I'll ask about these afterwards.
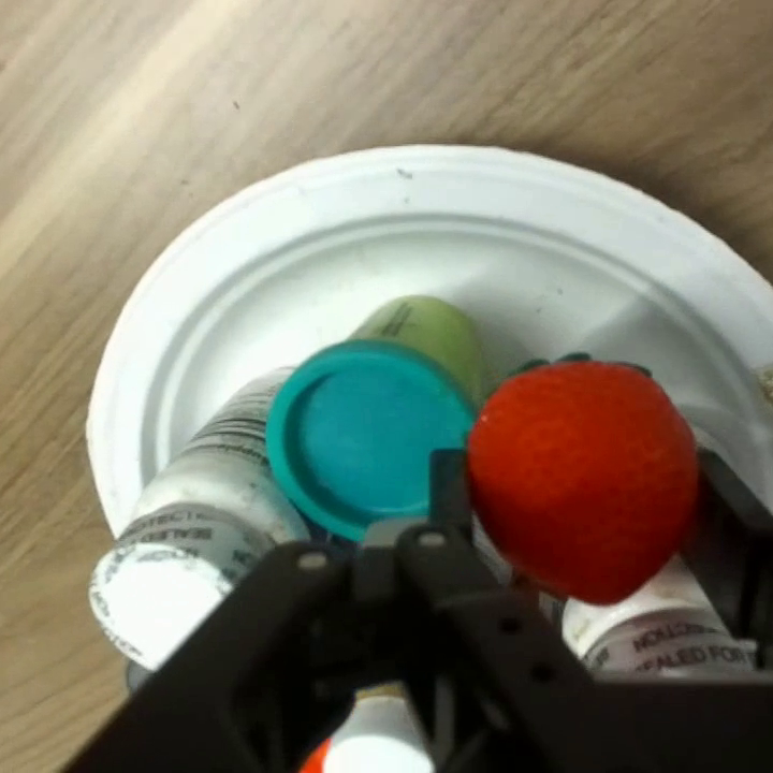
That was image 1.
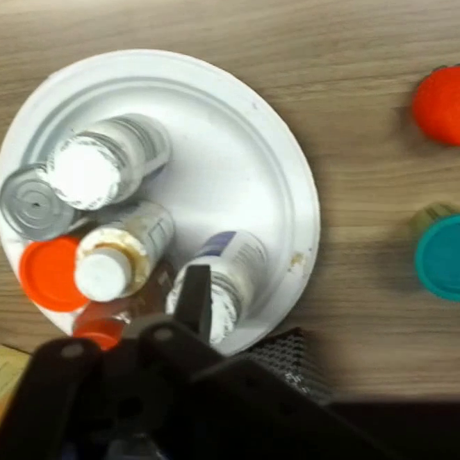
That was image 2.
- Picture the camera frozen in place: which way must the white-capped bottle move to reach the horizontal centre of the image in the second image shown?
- Right.
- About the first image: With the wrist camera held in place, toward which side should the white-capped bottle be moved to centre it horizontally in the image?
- Right.
